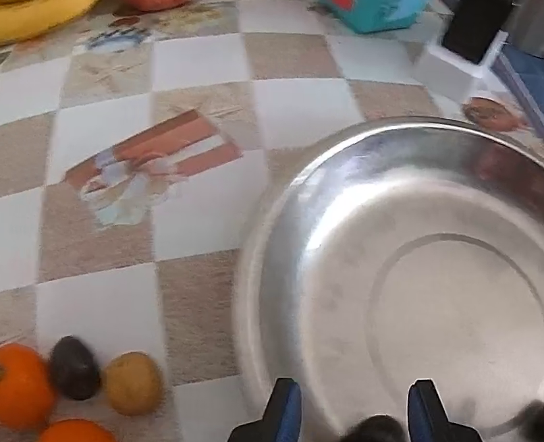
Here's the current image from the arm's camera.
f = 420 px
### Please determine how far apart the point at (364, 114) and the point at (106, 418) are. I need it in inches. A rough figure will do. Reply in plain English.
Straight-line distance, the point at (364, 114) to the point at (106, 418): 9 inches.

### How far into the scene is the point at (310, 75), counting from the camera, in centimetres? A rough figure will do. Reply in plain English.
The range from the camera to the point at (310, 75) is 28 centimetres.

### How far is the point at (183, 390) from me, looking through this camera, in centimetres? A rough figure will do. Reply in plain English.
The distance between the lens and the point at (183, 390) is 17 centimetres.

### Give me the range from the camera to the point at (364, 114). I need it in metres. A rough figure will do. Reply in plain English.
The z-distance from the camera to the point at (364, 114) is 0.26 metres.

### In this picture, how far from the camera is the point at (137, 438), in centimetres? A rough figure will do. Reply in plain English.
Measured from the camera, the point at (137, 438) is 15 centimetres away.

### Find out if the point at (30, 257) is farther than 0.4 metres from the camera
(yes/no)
no

